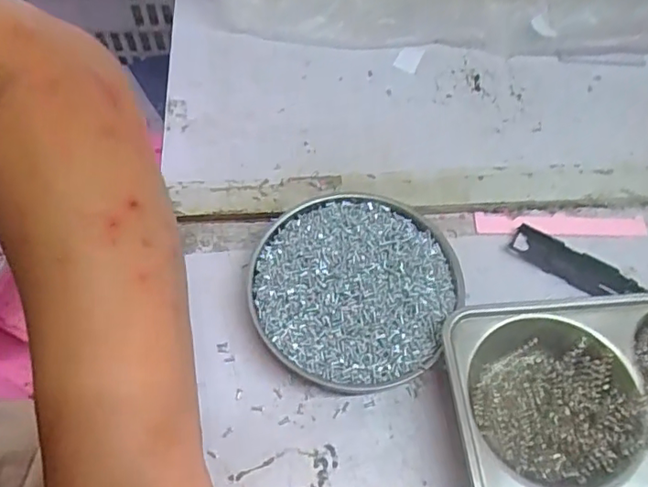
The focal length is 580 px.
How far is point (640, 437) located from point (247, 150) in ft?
1.02

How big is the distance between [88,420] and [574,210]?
0.35 m

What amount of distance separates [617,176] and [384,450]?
0.27m

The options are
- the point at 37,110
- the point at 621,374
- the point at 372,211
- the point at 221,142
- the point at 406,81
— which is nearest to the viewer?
the point at 37,110

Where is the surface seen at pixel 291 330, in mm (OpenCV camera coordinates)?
(-20, 53, 357)

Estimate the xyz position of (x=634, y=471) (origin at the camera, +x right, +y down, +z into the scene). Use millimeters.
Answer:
(165, 121, 308)

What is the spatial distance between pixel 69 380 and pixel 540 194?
1.120 ft

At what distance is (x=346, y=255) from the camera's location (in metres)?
0.38

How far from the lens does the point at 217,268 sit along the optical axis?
0.40 meters

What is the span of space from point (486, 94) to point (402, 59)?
77 mm

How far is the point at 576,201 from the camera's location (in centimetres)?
42.9

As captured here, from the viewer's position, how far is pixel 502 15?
1.669 feet

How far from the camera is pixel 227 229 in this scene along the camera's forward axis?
41.0 cm

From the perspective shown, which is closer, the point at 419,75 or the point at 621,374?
the point at 621,374

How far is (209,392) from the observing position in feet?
1.16

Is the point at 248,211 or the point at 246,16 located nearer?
the point at 248,211

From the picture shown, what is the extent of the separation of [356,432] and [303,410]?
0.113ft

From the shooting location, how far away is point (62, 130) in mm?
250

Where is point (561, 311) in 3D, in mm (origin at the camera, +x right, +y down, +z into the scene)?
(142, 41, 347)

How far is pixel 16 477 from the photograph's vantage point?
0.39 meters

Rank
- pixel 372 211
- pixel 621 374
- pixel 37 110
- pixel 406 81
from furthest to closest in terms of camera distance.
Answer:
pixel 406 81
pixel 372 211
pixel 621 374
pixel 37 110

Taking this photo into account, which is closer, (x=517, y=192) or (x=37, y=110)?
(x=37, y=110)

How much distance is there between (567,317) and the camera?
0.35m
